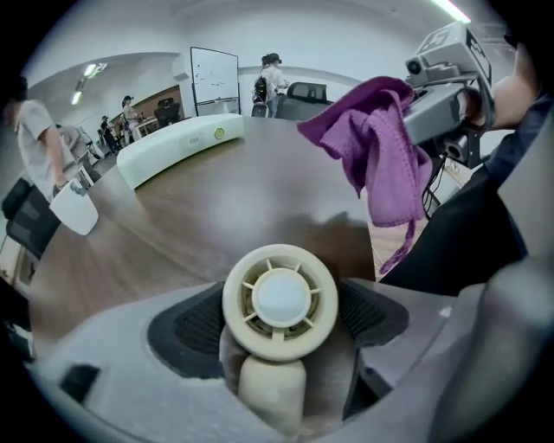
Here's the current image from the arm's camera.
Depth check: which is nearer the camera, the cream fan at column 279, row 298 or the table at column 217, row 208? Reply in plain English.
The cream fan is nearer the lens.
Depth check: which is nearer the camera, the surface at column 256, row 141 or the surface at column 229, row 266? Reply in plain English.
The surface at column 229, row 266 is nearer the lens.
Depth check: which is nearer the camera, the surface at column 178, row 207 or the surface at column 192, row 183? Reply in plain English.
The surface at column 178, row 207 is nearer the lens.
